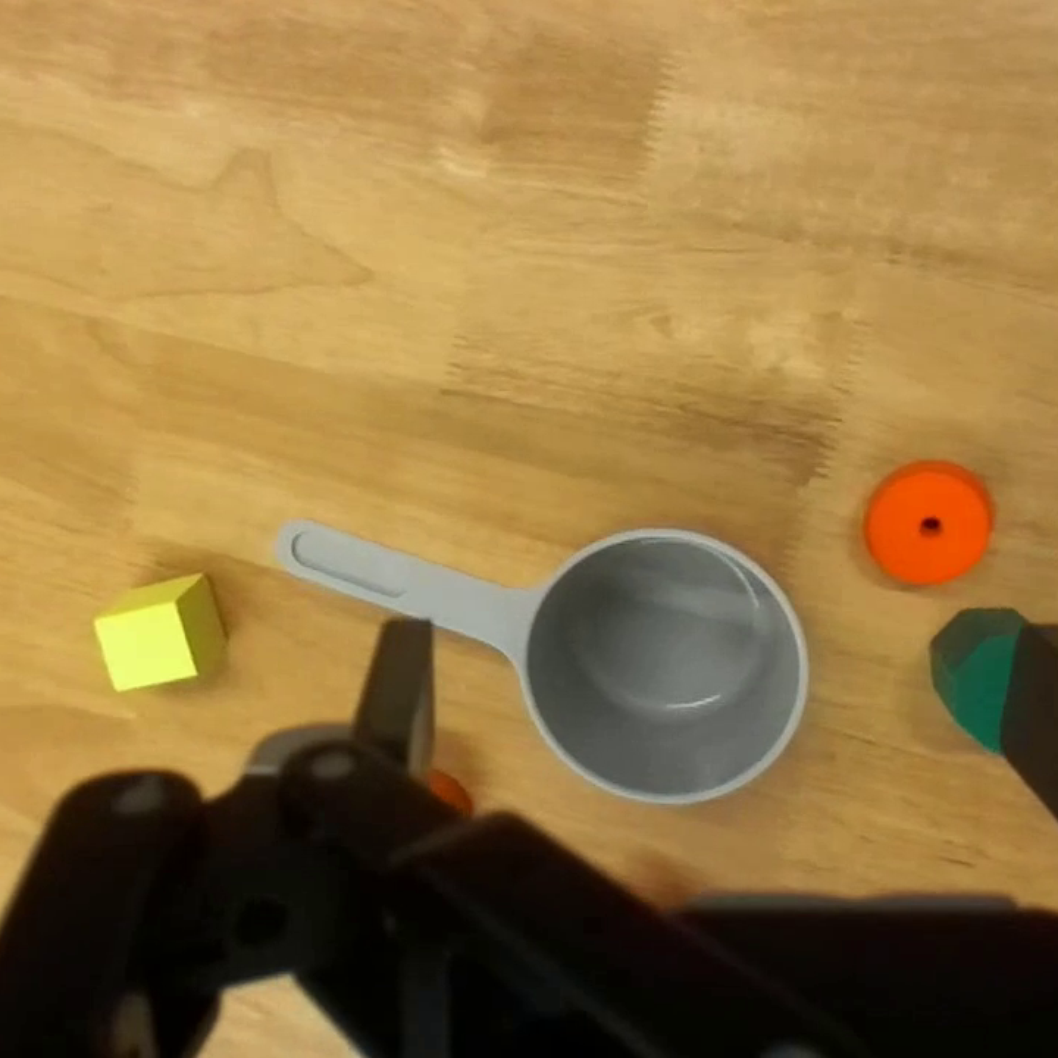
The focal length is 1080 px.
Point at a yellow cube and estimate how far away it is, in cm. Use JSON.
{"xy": [156, 629], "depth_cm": 38.6}
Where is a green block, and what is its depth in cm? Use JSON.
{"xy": [973, 648], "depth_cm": 32.9}
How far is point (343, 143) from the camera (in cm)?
37.2
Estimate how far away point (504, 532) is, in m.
0.39
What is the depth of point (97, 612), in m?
0.42
